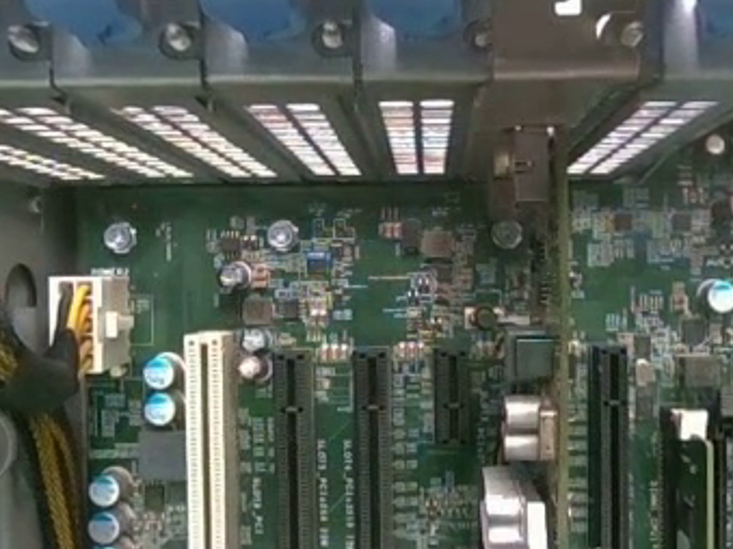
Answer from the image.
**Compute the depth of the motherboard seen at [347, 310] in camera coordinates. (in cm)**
around 22.8 centimeters

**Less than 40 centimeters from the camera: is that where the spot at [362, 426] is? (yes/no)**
yes

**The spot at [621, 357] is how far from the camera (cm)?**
around 21.6 centimeters

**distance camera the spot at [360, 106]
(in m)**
around 0.134 meters

